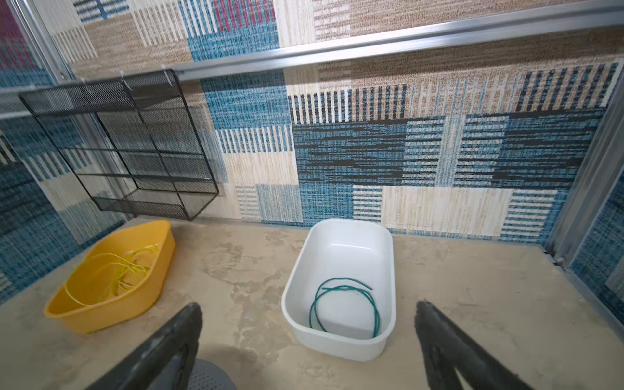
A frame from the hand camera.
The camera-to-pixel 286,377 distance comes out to 304 millimetres.
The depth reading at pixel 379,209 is 551 millimetres.
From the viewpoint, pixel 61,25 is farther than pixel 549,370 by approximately 263 millimetres.
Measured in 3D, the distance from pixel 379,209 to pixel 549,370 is 346 millimetres.
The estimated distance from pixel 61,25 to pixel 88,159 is 331 millimetres.
